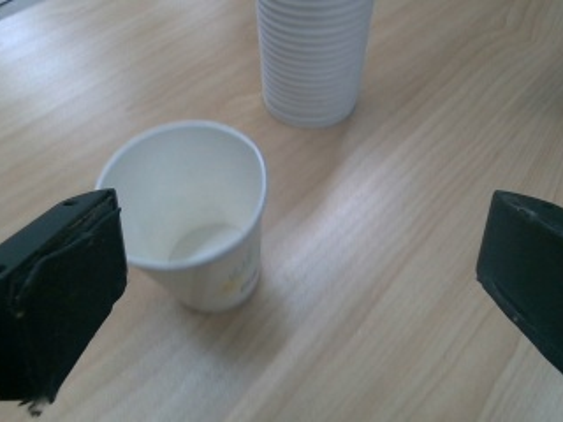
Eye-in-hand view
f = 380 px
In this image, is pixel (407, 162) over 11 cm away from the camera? Yes.
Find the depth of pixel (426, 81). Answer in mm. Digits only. 305
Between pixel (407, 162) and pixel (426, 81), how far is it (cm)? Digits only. 8.9
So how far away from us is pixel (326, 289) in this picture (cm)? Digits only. 21.3
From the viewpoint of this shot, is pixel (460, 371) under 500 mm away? Yes.
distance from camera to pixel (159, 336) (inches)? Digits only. 7.9
